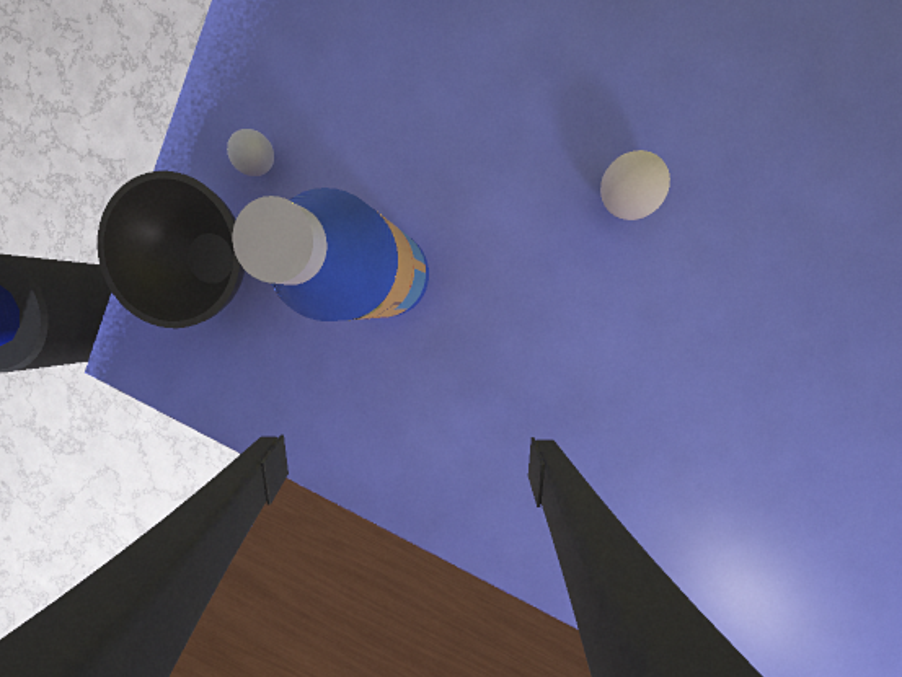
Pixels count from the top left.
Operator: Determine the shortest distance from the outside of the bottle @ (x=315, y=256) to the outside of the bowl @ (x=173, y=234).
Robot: 5.2 cm.
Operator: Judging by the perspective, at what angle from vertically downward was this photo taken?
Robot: 7°.
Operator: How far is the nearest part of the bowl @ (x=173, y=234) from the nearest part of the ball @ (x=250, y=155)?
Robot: 2.6 cm.
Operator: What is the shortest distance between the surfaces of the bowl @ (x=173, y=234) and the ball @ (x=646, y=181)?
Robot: 22.8 cm.
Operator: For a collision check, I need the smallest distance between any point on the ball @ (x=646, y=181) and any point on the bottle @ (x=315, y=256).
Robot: 11.9 cm.
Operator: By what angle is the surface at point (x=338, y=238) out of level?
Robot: 63°.
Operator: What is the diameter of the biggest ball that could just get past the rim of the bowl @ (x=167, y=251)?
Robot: 8.8 cm.
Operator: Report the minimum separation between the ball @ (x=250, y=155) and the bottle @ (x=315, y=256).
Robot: 7.5 cm.
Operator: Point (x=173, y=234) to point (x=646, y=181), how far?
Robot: 31.6 cm.
